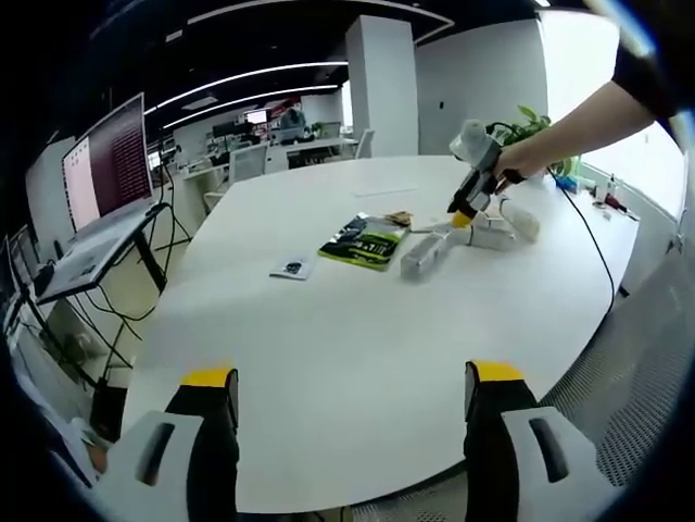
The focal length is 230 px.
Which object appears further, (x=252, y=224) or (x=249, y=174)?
(x=249, y=174)

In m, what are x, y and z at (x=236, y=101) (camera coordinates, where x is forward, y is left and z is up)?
(4.386, 3.018, 4.160)

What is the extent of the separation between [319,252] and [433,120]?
12.893 feet

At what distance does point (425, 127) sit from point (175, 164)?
207.65 inches

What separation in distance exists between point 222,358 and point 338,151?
3.586 metres

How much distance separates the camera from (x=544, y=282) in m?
0.261

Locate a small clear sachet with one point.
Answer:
(291,268)

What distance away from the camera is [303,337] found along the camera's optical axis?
23.5 centimetres

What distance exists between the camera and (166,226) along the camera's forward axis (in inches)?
80.96

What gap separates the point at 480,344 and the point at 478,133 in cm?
30.1

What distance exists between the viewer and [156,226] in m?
2.003

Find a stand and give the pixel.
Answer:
(113, 245)

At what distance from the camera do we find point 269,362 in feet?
0.685

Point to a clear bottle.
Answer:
[424, 252]

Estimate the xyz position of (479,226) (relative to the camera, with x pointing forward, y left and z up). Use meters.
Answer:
(0.350, -0.220, 0.059)

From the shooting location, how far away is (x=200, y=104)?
155.92 inches

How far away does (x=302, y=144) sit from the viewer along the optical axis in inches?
103.63

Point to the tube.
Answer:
(513, 223)

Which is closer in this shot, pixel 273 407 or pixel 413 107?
pixel 273 407

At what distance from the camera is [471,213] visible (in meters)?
0.350

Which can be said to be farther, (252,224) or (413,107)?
(413,107)
